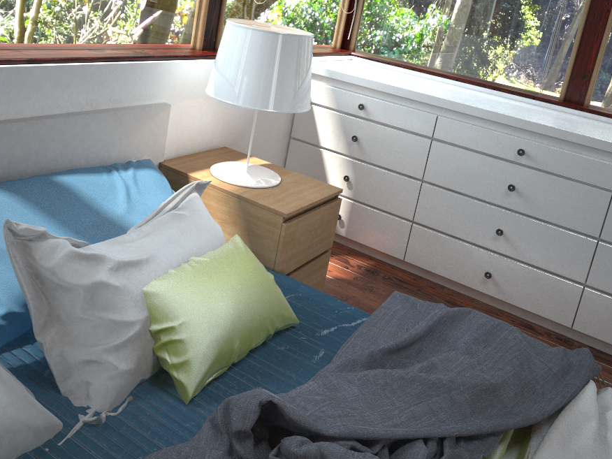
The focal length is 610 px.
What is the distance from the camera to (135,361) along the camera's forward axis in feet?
4.86

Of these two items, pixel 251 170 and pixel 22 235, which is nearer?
pixel 22 235

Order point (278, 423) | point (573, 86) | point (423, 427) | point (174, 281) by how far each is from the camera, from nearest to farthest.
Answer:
point (278, 423)
point (423, 427)
point (174, 281)
point (573, 86)

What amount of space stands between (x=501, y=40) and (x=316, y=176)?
126 centimetres

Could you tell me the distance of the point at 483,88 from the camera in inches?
127

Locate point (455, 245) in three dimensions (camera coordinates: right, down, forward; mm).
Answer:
(697, 70, 2911)

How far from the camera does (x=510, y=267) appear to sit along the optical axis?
281cm

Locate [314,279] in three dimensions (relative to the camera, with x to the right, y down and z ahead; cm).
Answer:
(3, 19, 249)

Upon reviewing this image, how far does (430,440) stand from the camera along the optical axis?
1.35 m

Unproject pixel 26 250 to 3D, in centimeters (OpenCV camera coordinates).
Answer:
(-64, 5, 142)

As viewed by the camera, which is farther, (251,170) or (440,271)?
(440,271)

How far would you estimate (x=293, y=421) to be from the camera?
1209 millimetres

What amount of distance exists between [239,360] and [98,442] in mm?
431

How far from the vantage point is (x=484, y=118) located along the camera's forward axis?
8.80ft

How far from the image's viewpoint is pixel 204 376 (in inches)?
59.4

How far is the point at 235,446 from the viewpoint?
120 cm

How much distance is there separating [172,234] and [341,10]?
231 cm

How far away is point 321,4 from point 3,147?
6.93ft

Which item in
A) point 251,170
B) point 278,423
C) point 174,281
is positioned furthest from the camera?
point 251,170

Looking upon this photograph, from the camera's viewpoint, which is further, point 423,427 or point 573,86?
point 573,86

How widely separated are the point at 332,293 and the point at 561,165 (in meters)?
1.11

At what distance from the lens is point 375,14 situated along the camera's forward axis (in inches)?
139

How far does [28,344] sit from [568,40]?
2819mm
